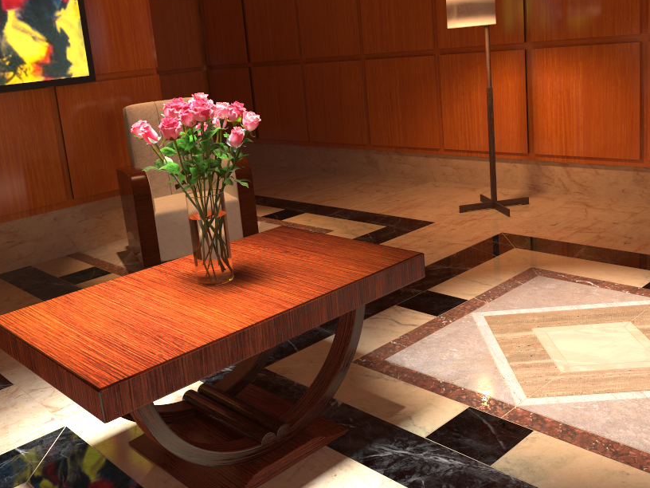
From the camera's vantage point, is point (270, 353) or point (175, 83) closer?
point (270, 353)

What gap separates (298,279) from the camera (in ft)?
7.22

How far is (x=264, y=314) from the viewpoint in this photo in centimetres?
195

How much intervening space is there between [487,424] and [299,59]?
502cm

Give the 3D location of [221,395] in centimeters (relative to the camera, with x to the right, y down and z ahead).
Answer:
(-35, 51, 242)

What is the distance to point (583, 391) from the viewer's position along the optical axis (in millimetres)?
2476

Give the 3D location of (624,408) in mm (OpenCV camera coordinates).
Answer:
(962, 526, 2355)

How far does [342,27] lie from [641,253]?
345 cm

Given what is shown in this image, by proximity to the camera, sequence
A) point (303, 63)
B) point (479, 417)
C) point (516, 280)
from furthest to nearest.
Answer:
point (303, 63)
point (516, 280)
point (479, 417)

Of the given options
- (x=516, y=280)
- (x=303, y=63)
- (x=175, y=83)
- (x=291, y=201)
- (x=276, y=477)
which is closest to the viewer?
(x=276, y=477)

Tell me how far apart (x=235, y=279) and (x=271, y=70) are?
5.10m

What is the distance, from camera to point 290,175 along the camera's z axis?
6.83 m

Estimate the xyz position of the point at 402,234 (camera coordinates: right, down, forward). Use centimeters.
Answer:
(49, -7, 452)

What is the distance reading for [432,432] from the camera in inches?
90.9

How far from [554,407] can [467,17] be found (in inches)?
106

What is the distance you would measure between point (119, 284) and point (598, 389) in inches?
65.1

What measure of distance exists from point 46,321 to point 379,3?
4554 mm

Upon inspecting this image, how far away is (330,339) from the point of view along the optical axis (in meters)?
3.06

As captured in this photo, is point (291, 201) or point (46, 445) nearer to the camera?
point (46, 445)

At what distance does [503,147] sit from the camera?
5.32 metres

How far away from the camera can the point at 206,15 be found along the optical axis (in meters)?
7.53

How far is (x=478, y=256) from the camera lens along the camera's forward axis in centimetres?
396
